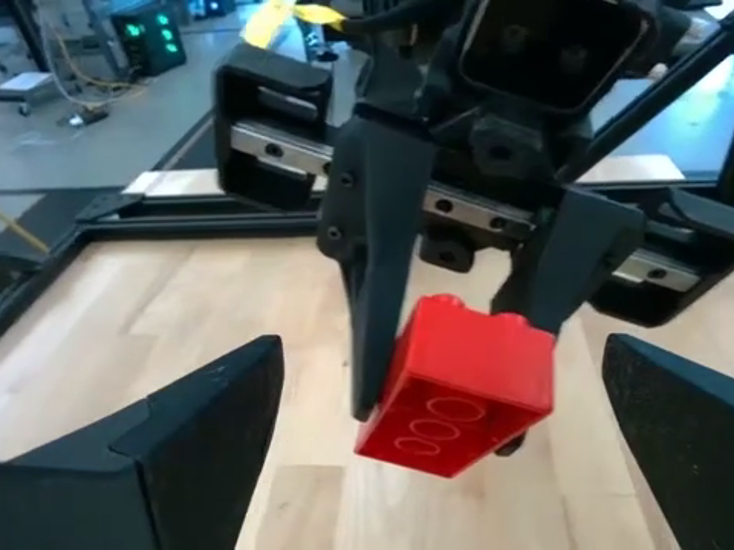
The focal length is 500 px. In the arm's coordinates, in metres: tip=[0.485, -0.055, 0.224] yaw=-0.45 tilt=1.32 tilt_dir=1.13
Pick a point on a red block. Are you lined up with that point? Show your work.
Red block: pixel (462, 388)
Going straight down, the gripper lands at: (442, 365)
Error right in the picture ≈ 0.004 m
Error up in the picture ≈ -0.009 m
Picture right, in the arm's axes = (cos(yaw), sin(yaw)) = (cos(-0.45), sin(-0.45)) = (0.900, -0.435)
Picture up, in the arm's axes = (-sin(yaw), cos(yaw)) = (0.435, 0.900)
Move = error right * picture right + error up * picture up = 0.004 * (0.900, -0.435) + (-0.009) * (0.435, 0.900) = (0.000, -0.010) m
New position = tip + move = (0.485, -0.055) + (0.000, -0.010) = (0.485, -0.065) m
Length of the move = sqrt(0.000^2 + (-0.010)^2) = 0.010 m
Lined up (within 0.02 m)? 0.010 < 0.02, so yes
